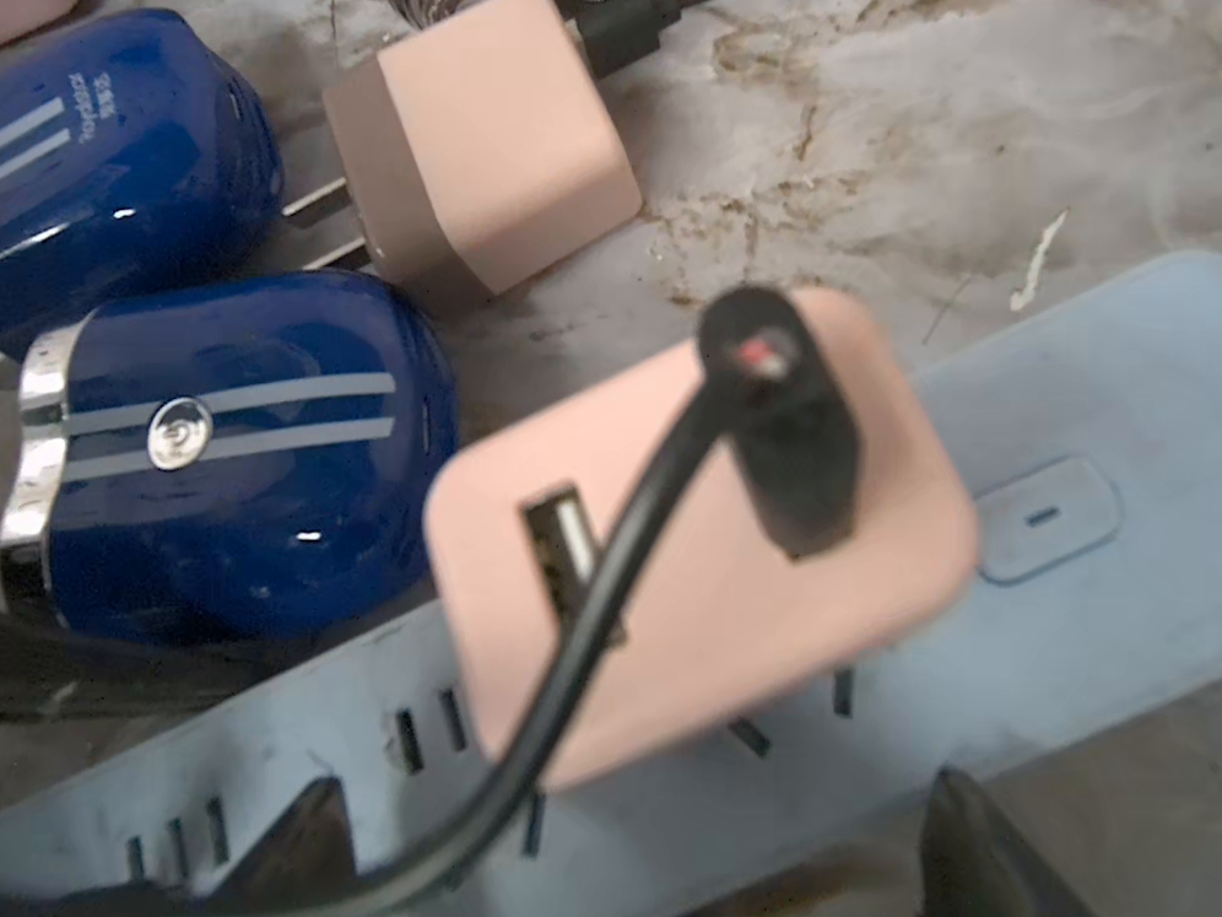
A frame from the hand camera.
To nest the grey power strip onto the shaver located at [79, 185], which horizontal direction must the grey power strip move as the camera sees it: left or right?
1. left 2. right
1.
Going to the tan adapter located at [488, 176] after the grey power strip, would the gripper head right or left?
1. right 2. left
2.
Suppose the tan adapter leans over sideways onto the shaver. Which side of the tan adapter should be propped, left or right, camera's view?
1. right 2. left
2.
